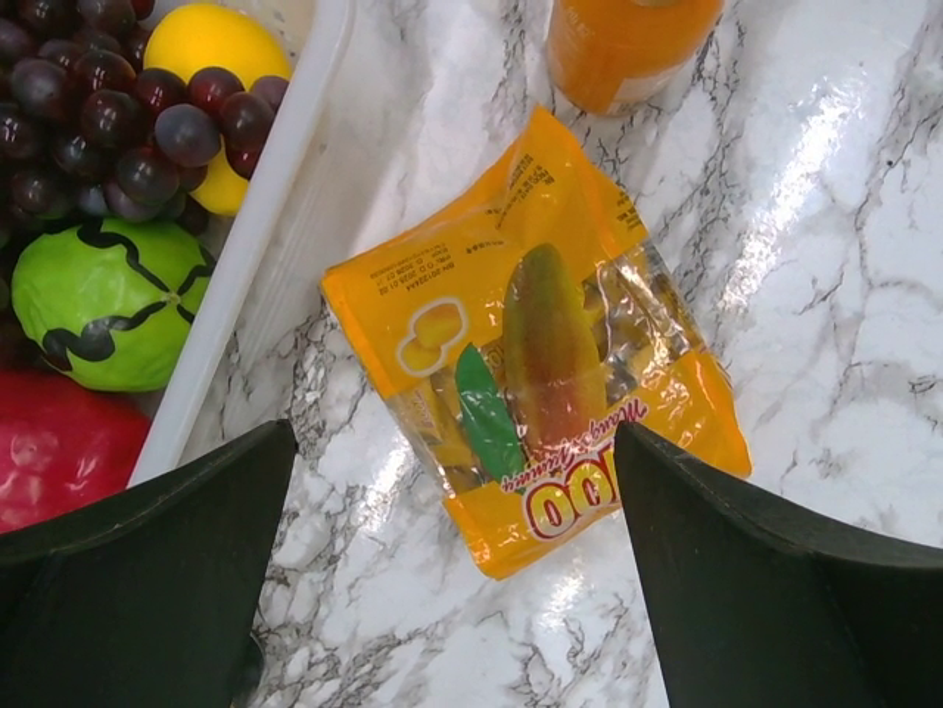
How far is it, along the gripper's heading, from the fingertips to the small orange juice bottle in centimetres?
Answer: About 14.3 cm, forward only.
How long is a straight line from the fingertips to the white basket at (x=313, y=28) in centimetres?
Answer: approx 14.3 cm
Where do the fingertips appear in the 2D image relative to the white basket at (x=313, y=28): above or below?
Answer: The fingertips appear below the white basket at (x=313, y=28) in the 2D image.
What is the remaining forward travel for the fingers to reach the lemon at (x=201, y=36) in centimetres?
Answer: Still 16.1 cm.
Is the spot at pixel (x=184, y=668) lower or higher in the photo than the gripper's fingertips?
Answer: In the photo, the spot at pixel (x=184, y=668) appears lower than the gripper's fingertips.
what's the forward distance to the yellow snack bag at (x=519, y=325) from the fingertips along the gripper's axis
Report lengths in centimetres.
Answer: Looks like 7.5 cm.
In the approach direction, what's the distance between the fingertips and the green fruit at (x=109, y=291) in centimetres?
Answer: Roughly 8.3 cm ahead of the tips.
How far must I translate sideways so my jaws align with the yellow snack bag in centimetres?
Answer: Close to 2.4 cm to the right.
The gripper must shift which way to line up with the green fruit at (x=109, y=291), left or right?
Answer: Left, that's it.
